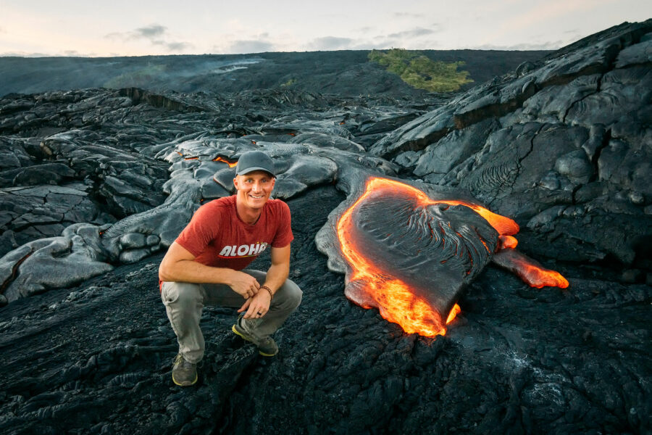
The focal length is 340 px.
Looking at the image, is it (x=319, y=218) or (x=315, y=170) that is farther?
(x=315, y=170)

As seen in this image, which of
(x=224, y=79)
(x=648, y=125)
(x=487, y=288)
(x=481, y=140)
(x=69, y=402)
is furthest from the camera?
(x=224, y=79)

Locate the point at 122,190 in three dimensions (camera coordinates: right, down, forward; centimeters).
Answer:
(-356, -48, 589)

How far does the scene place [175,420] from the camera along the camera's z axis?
223cm

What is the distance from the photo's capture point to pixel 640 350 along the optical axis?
292 cm

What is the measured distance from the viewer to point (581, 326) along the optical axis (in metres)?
3.25

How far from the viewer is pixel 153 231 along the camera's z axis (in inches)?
187

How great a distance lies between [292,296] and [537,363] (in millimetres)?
2148

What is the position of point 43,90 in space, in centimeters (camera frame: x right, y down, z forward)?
(-2184, -984, 2606)

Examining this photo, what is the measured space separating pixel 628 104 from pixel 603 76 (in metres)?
0.73

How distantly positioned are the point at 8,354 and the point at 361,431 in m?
2.92

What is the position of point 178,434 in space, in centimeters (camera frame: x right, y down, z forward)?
(-95, 139, 216)

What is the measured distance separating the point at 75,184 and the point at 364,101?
15.5m

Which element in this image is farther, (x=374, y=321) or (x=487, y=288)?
(x=487, y=288)

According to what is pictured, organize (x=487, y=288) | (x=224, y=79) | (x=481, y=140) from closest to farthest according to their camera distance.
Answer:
(x=487, y=288)
(x=481, y=140)
(x=224, y=79)

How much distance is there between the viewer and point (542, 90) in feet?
19.7

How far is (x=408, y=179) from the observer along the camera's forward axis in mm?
6953

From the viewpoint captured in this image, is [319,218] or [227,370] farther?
[319,218]

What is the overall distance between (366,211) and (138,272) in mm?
3159

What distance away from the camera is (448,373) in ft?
9.04

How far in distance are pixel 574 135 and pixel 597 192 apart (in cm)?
107

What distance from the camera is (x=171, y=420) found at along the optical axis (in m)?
2.23

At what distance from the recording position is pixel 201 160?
23.4 feet
